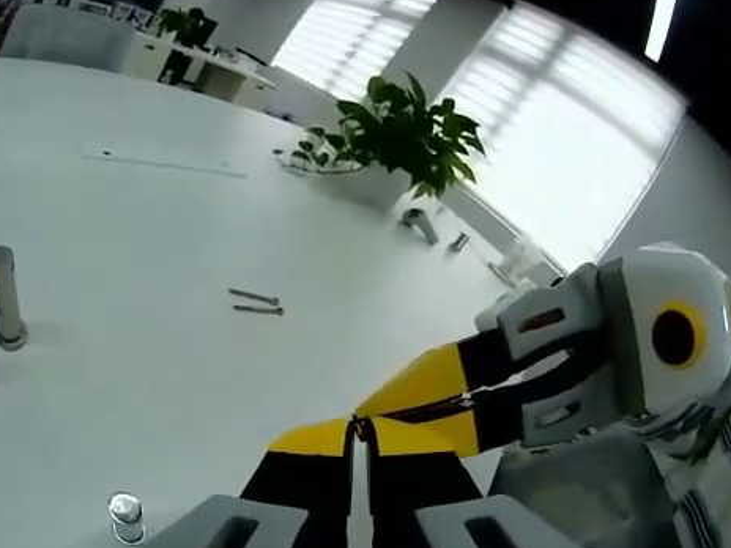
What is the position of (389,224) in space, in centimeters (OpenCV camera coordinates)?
(6.2, -12.5, 83.2)

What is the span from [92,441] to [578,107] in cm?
280.7

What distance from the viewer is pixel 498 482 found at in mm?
288

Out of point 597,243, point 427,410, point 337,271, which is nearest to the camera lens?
point 427,410

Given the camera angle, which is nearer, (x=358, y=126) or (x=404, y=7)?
(x=358, y=126)

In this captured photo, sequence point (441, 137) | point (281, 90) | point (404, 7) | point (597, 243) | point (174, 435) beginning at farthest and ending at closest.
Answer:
point (281, 90) → point (404, 7) → point (597, 243) → point (441, 137) → point (174, 435)

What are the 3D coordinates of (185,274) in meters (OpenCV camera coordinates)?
(-0.165, 0.001, 0.275)

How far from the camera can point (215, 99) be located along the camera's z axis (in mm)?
913

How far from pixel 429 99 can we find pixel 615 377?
2.827 meters

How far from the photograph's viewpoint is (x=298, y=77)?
327.2cm

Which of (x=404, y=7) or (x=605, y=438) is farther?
(x=404, y=7)

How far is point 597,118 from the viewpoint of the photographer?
5.946ft

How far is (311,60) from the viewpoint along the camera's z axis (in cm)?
322.9

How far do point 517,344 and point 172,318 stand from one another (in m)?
0.239

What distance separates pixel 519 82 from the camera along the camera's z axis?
6.872 ft

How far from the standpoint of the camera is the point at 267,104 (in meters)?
3.135

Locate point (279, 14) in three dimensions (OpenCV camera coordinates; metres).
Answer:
(-1.152, -3.595, 3.478)

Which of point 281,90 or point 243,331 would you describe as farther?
point 281,90

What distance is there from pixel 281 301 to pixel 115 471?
23.5 centimetres

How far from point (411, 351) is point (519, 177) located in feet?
7.306

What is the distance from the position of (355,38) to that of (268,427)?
3765 mm

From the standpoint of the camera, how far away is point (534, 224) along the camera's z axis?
2.157m

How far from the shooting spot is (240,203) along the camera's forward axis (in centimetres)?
44.8
